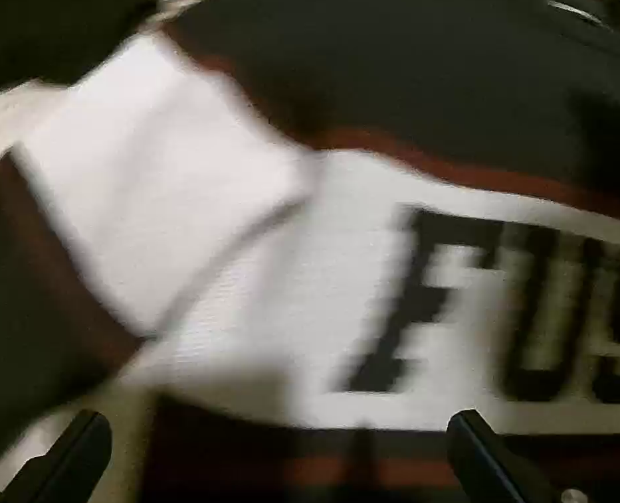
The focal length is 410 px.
What depth would a depth sensor at the camera report for the point at (563, 183)? Answer in a sentence.
=> The depth is 195 mm.
Between the shirt at (246, 267) and the point at (343, 34), what's the distance? Tell me briefly.
=> 159 mm
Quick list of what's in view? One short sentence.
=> A black, white and dark red garment with black lettering, plus two dark gripper fingertips at the bottom edge.
Give me the range from the camera to the shirt at (246, 267). Answer in a sentence.
=> It's about 189 mm away.
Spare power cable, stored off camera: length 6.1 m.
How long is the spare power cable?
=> 6.1 m long
Is the point at (569, 437) nearer than 250 mm to the camera or not?
=> yes
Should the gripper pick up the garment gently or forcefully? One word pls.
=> Gently
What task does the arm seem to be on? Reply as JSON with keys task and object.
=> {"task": "handling or folding clothing", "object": "garment"}
